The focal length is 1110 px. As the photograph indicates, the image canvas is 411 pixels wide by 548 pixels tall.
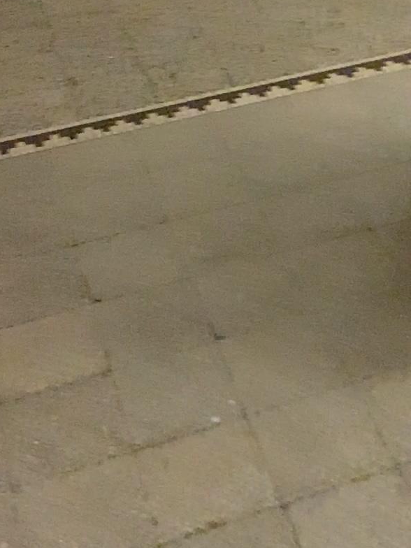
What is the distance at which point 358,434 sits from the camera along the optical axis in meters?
1.92

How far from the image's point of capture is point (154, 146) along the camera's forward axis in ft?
8.76

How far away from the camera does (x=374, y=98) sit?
9.02 ft

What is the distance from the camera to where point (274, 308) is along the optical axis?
2.18 metres

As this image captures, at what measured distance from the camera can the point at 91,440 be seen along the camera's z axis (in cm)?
197

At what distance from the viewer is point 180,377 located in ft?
6.78

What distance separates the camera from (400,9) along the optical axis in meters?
3.12

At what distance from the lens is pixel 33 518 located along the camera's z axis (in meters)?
1.86

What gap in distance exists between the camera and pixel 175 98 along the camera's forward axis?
9.29 ft
